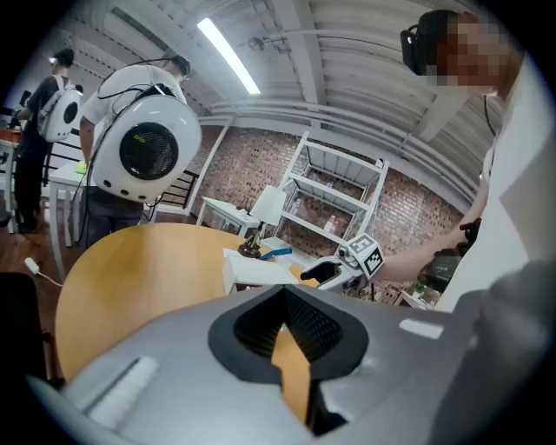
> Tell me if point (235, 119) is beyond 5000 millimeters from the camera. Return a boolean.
False
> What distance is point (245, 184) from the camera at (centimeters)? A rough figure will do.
265
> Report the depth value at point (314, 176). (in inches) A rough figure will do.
81
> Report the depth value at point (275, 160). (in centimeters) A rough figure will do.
248
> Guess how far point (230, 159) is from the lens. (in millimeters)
2848
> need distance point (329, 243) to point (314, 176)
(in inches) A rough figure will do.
44
